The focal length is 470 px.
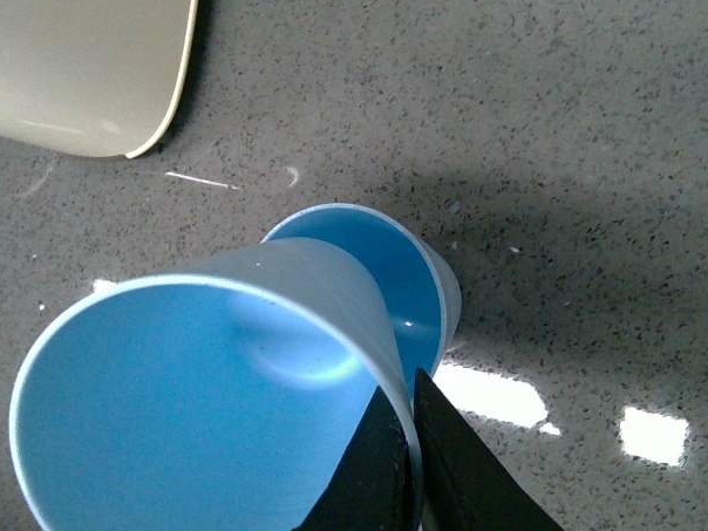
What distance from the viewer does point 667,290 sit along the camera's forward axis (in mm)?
191

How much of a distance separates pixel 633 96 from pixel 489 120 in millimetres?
59

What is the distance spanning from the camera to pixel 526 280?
212mm

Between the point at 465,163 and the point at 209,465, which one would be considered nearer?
the point at 209,465

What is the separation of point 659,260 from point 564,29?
11.0 centimetres

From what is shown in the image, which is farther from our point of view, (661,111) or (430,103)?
(430,103)

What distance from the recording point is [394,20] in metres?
0.240

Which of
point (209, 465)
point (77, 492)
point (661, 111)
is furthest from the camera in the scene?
point (661, 111)

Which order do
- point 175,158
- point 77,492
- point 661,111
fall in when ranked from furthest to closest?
point 175,158 > point 661,111 > point 77,492

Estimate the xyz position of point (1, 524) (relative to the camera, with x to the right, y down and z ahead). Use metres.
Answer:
(-0.272, 0.200, 0.353)

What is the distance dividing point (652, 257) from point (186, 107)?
0.267 meters

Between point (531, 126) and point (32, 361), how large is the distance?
0.207 meters

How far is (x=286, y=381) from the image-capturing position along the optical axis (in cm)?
16.6

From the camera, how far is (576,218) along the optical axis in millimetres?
205

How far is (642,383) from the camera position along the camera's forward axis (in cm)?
19.4

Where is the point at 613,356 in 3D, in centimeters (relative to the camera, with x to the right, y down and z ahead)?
(11.1, 3.9, 19.8)

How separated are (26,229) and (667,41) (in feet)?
1.359

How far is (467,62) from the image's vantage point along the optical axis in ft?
0.739

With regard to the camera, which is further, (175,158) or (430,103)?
(175,158)

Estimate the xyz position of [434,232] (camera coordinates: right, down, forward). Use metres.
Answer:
(0.039, -0.016, 0.229)

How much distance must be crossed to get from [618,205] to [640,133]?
0.031 metres

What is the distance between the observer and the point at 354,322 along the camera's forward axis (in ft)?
0.282

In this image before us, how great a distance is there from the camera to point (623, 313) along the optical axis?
0.647 ft
